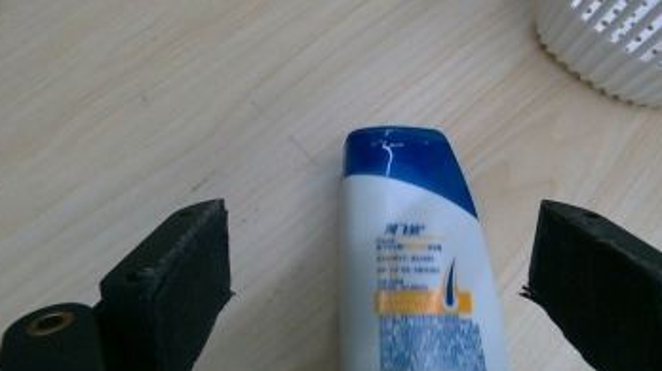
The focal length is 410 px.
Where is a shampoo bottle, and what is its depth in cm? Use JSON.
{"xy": [423, 282], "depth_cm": 14.1}
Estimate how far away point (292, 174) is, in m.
0.19
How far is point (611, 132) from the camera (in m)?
0.21
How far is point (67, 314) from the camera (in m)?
0.07
